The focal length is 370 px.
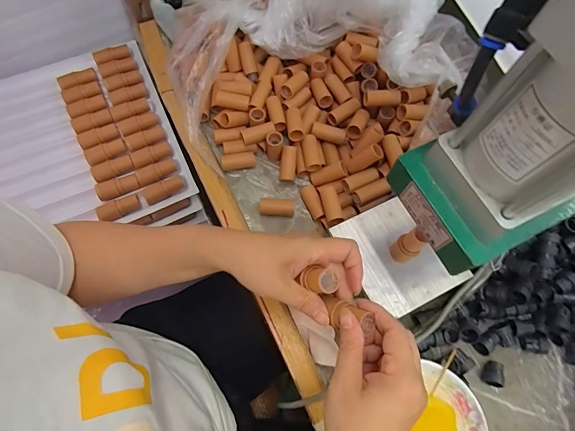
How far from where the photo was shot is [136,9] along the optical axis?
1.841ft

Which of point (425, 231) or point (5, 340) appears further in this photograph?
point (425, 231)

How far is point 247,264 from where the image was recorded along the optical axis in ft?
1.096

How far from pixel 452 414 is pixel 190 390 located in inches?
10.60

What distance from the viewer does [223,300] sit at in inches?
21.46

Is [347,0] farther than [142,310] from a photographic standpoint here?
No

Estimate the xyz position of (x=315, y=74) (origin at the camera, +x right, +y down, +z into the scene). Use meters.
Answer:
(0.040, -0.204, 0.534)

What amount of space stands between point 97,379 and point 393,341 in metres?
0.208

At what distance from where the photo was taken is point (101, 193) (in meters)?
0.515

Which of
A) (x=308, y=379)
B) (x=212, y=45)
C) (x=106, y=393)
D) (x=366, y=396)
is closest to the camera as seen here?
(x=106, y=393)

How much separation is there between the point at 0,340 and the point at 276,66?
462mm

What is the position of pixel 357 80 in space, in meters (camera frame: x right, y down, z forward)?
(0.101, -0.197, 0.540)

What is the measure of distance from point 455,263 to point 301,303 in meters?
0.132

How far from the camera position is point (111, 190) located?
518 millimetres

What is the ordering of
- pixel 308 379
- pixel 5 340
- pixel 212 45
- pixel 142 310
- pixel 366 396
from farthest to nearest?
1. pixel 142 310
2. pixel 212 45
3. pixel 308 379
4. pixel 366 396
5. pixel 5 340

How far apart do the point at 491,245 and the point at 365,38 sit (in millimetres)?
403

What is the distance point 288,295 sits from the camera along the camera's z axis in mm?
332

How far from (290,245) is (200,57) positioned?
0.300 metres

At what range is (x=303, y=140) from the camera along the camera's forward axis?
0.493 metres

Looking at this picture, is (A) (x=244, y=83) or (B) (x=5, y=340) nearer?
(B) (x=5, y=340)

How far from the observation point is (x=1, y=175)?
0.522 m

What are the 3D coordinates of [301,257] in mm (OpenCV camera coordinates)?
(12, 37, 330)

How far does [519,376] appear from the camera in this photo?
438 millimetres
